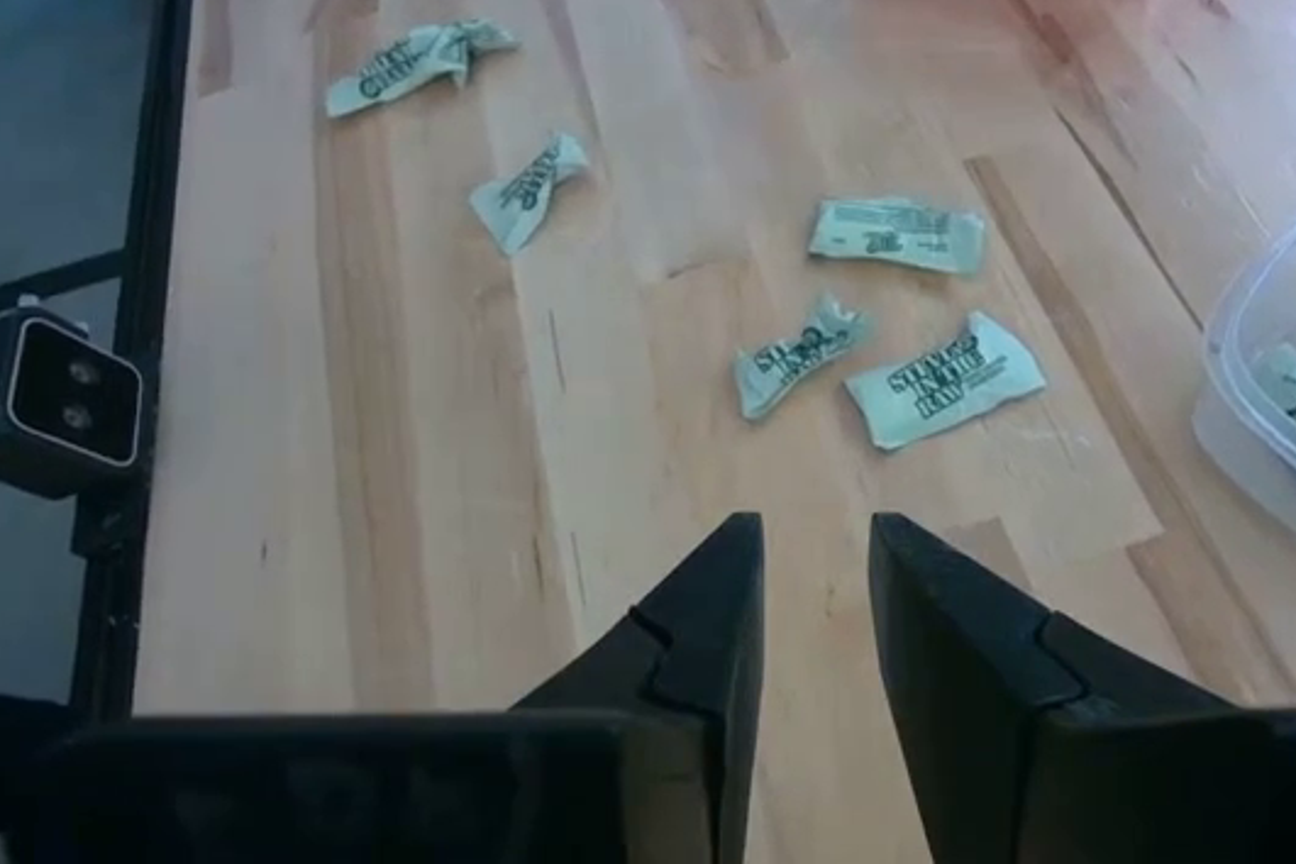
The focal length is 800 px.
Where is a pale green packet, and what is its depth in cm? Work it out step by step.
Location: (921, 396)
Edges: (864, 418), (1021, 343)
Span in the image = √((1021 − 864)² + (418 − 343)²) = 174 px
Actual span ≈ 5.8 cm
Depth = focal length × actual span / span in the image = 800 × 5.8 / 174 = 26.7 cm
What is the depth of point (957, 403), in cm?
25.5
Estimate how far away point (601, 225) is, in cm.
31.0
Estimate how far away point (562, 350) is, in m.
0.29
